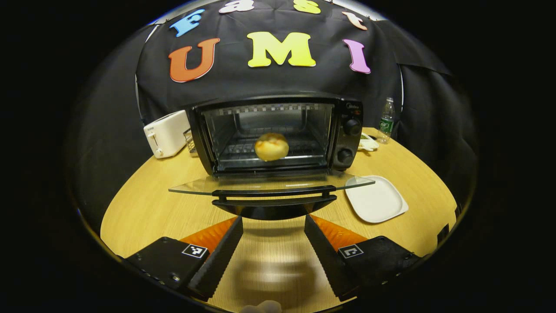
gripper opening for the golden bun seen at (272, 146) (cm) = 6.2
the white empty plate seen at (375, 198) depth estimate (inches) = 8.6
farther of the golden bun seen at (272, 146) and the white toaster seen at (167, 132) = white toaster
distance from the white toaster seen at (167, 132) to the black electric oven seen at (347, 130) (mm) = 500
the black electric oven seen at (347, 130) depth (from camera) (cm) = 21.8
